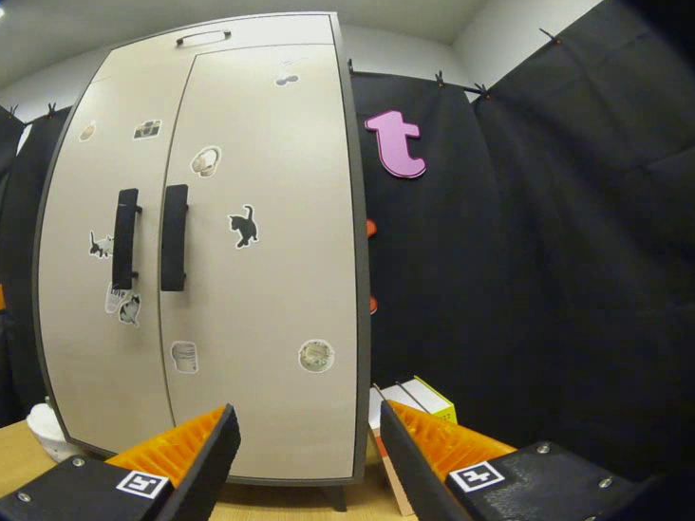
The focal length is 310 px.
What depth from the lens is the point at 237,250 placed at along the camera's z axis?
361 millimetres

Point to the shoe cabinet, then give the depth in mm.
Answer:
(206, 247), 355 mm

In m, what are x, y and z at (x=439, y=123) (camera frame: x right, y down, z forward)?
(0.345, -0.547, 0.951)

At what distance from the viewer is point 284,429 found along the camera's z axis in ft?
1.138

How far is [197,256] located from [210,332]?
0.112 m

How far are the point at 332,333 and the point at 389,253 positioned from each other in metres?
0.536

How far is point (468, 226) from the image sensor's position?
2.885ft

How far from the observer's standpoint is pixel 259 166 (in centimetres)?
37.6

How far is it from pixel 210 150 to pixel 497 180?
898 mm

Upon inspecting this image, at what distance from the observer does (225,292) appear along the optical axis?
0.354 metres

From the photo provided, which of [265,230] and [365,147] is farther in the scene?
[365,147]

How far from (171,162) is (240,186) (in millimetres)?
120

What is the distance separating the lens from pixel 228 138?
1.228 feet

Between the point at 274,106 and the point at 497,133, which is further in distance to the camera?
the point at 497,133

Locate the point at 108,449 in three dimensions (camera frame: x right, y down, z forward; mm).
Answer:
(-388, 374, 292)

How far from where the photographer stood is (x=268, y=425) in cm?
34.4

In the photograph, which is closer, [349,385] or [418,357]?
[349,385]

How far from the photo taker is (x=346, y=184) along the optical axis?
389 mm
